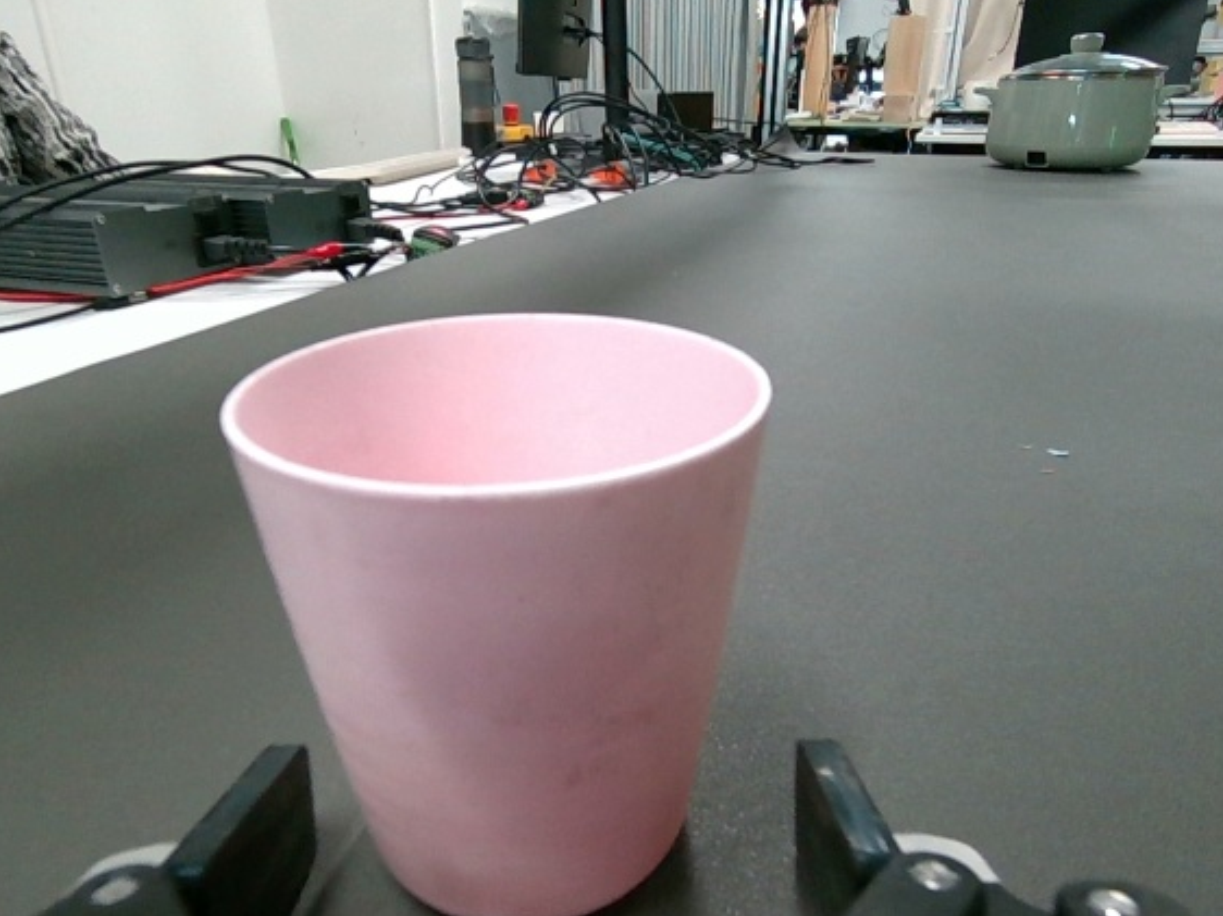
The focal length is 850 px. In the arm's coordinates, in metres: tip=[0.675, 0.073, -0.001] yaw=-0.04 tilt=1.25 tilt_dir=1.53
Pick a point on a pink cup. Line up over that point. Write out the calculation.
Pink cup: pixel (501, 503)
Going straight down, the gripper lands at: (559, 799)
Offset right in the image ≈ 0.002 m
Offset up in the image ≈ -0.047 m (as if seen from straight overhead; perspective puts the point's pixel above the landing spot)
Image right, in the arm's axes = (cos(yaw), sin(yaw)) = (cos(-0.04), sin(-0.04)) = (0.999, -0.040)
Image up, in the arm's axes = (-sin(yaw), cos(yaw)) = (0.040, 0.999)
Move = offset right × image right + offset up × image up = 0.002 × (0.999, -0.040) + (-0.047) × (0.040, 0.999) = (0.000, -0.047) m
Goal = tip + move = (0.675, 0.073) + (0.000, -0.047) = (0.675, 0.026) m
Distance to move = √(0.000² + (-0.047)²) = 0.047 m
Lined up already (within 0.02 m)? 0.047 ≥ 0.02, so no
